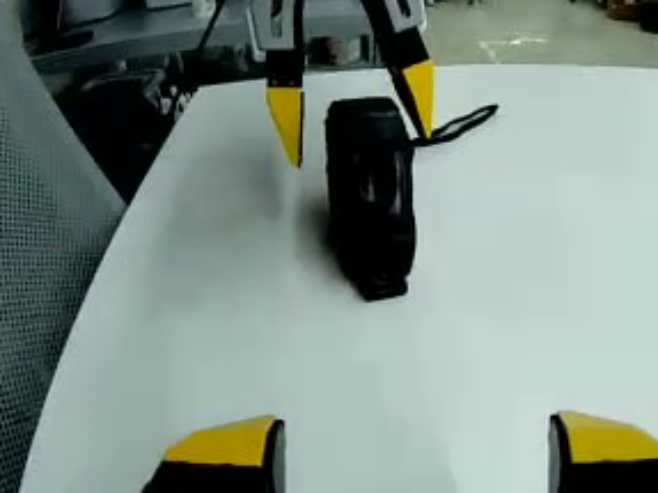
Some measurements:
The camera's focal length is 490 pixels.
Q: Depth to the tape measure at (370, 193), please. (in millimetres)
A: About 241 millimetres.
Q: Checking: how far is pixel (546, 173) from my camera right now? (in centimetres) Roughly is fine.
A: About 34 centimetres.
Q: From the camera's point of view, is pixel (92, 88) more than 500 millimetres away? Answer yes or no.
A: Yes.
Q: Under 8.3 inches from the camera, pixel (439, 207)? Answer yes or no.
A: No.
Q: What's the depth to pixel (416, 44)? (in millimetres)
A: About 273 millimetres.
